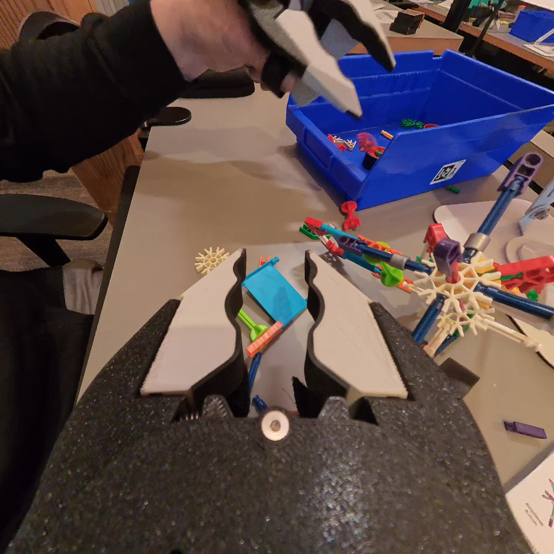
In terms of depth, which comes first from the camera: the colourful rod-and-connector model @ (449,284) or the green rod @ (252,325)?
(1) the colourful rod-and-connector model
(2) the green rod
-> 1
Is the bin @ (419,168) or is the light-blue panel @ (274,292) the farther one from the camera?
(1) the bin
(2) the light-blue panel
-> 1
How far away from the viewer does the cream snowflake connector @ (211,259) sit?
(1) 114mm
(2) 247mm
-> 2
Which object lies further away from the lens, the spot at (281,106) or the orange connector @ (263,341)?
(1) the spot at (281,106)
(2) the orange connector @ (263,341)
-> 1
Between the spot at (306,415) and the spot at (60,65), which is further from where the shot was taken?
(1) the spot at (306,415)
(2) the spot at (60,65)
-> 2
